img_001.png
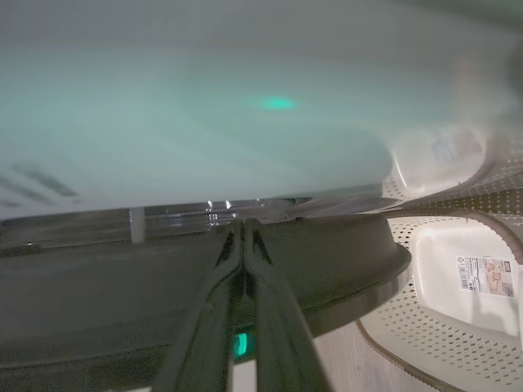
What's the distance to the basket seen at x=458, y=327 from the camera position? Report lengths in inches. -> 17.5 inches
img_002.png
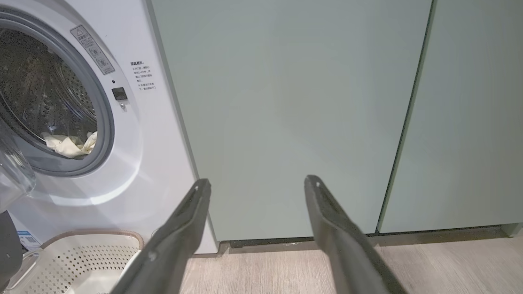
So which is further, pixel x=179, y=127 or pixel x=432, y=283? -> Pixel x=432, y=283
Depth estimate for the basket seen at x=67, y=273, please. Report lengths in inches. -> 22.3 inches
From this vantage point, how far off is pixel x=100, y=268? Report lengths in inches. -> 23.4 inches
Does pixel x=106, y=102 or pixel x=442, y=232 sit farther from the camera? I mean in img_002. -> Pixel x=442, y=232
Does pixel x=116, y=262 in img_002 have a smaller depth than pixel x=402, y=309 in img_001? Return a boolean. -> False
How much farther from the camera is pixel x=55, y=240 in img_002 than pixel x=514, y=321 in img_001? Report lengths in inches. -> 7.0 inches
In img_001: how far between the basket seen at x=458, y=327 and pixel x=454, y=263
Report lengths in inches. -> 4.3 inches
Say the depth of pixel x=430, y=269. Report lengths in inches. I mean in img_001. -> 19.9 inches
